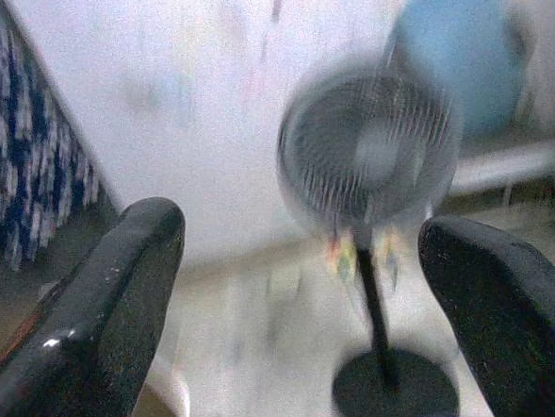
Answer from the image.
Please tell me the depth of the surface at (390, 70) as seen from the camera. Roughly 19.8 in.
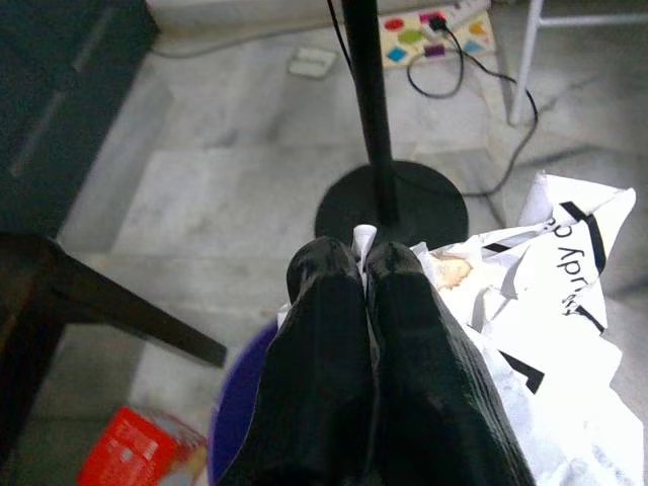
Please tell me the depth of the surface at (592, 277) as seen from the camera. Roughly 4.7 in.
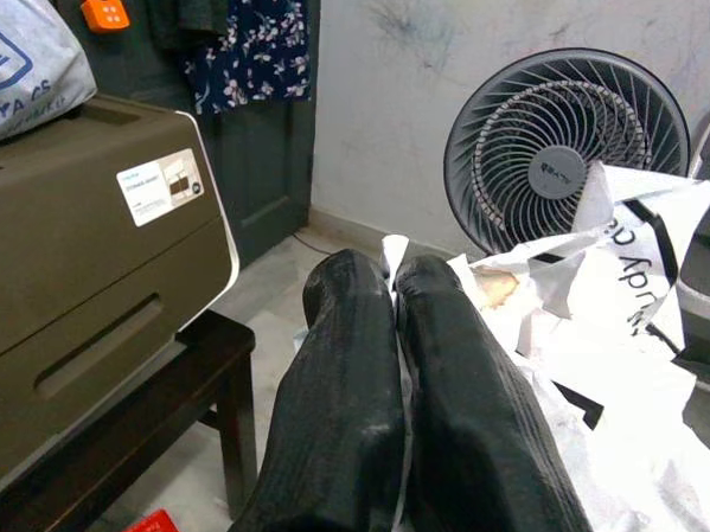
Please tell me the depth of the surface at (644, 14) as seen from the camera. Roughly 41.9 in.
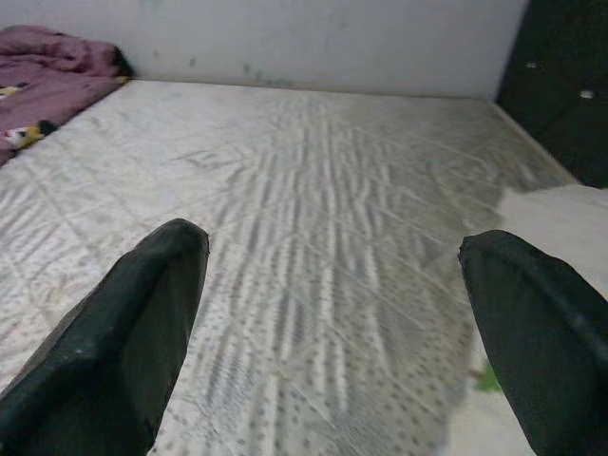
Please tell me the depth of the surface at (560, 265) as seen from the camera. Roughly 3.0 in.
